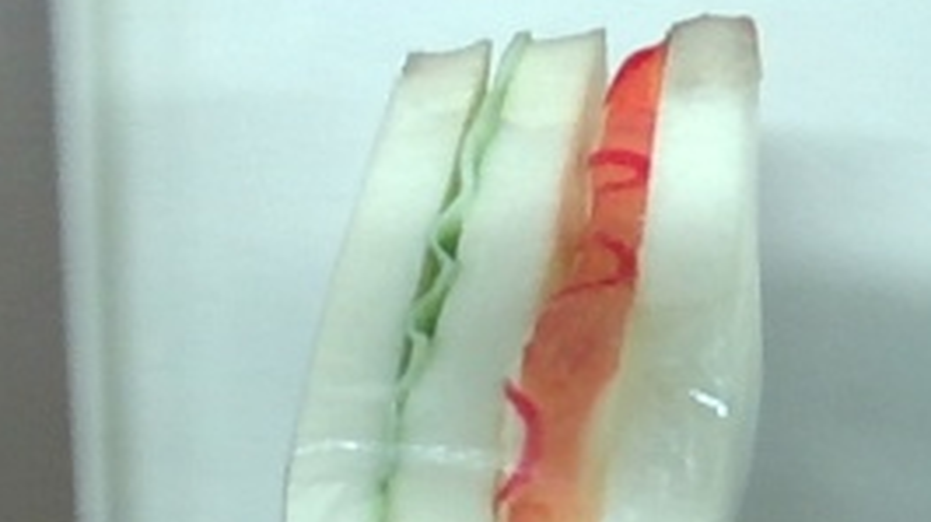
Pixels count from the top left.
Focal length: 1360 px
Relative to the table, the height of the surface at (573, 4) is 0.000 meters.
